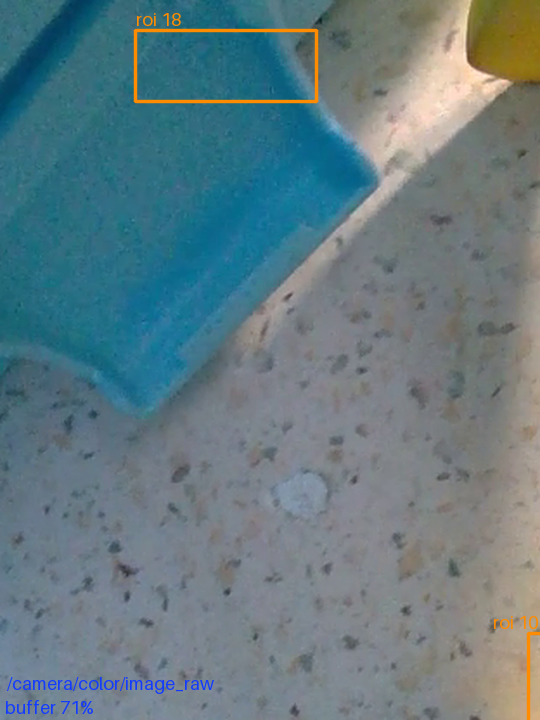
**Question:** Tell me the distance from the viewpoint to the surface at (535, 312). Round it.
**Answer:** 9 centimeters

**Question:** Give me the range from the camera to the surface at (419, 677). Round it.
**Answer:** 9 centimeters

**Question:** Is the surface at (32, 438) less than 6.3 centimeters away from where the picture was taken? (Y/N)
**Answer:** N

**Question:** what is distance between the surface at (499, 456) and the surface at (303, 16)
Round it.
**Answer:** 7 centimeters

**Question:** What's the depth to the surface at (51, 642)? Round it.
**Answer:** 11 centimeters

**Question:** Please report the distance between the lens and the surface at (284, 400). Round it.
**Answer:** 10 centimeters

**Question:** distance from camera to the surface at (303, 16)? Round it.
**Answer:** 10 centimeters

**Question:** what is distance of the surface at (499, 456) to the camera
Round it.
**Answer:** 9 centimeters

